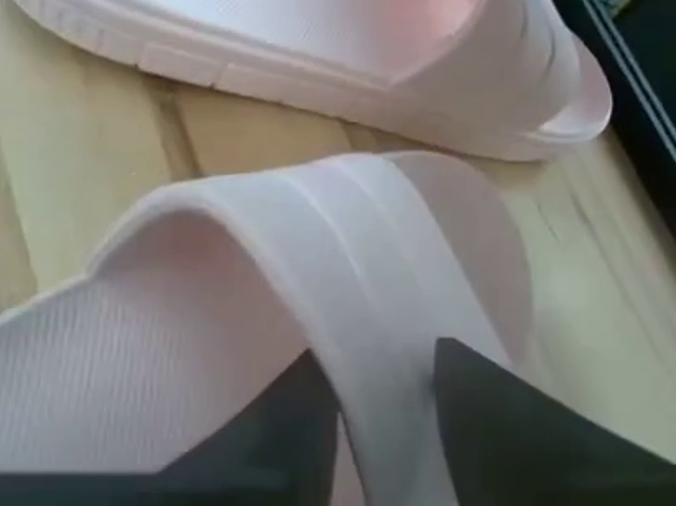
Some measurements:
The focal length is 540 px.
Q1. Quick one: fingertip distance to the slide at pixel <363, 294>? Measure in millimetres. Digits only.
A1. 16

